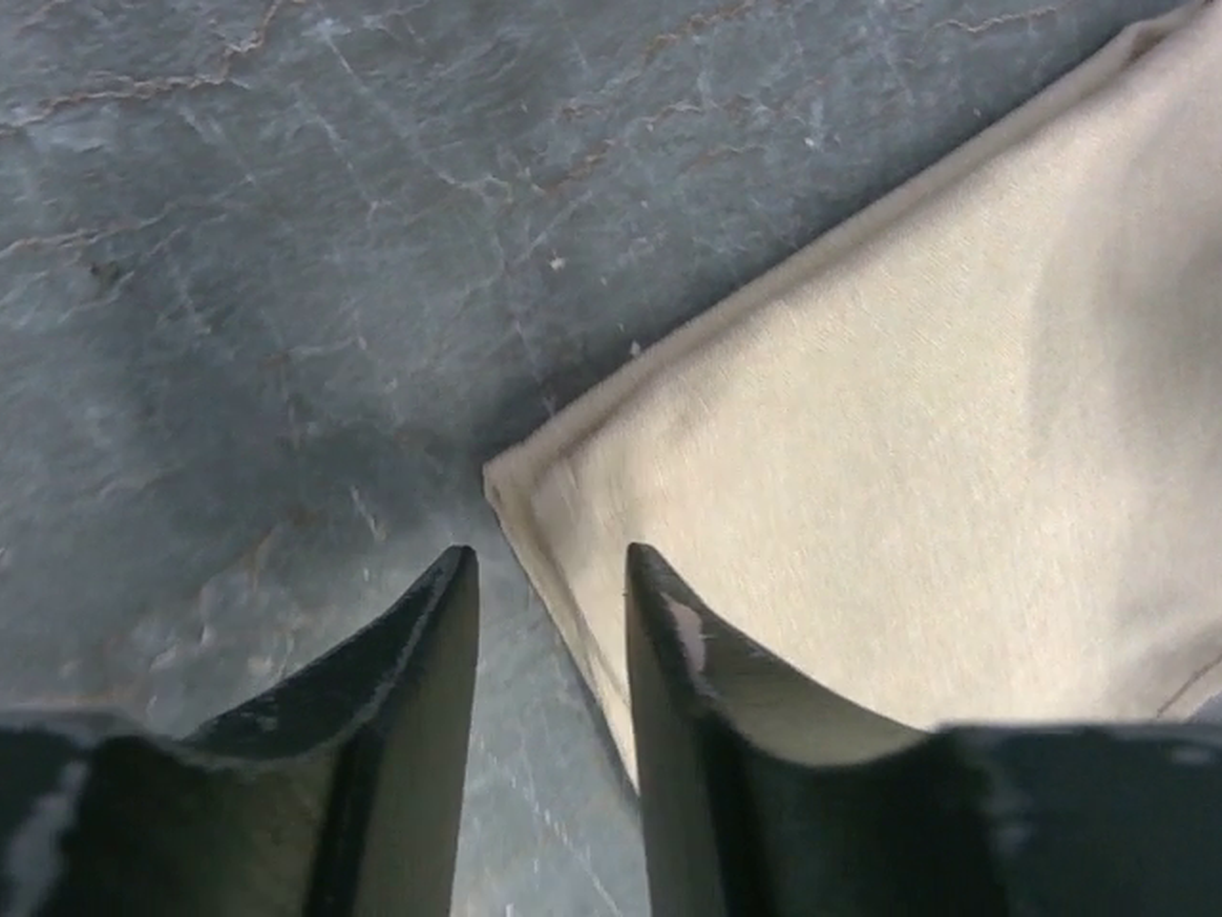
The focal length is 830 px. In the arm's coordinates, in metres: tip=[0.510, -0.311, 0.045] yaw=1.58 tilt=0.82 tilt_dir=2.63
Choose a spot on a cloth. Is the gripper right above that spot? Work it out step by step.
Cloth: pixel (919, 447)
Going straight down, the gripper lands at: (496, 533)
Gap right in the image ~ 0.124 m
Gap up in the image ~ 0.007 m
Image right, in the arm's axes = (cos(yaw), sin(yaw)) = (cos(1.58), sin(1.58)) = (-0.009, 1.000)
Image up, in the arm's axes = (-sin(yaw), cos(yaw)) = (-1.000, -0.009)
Move = gap right * image right + gap up * image up = 0.124 * (-0.009, 1.000) + 0.007 * (-1.000, -0.009) = (-0.008, 0.124) m
New position = tip + move = (0.510, -0.311) + (-0.008, 0.124) = (0.502, -0.187) m
Length of the move = sqrt((-0.008)**2 + 0.124**2) = 0.124 m
Lined up (within 0.02 m)? 0.124 >= 0.02, so no
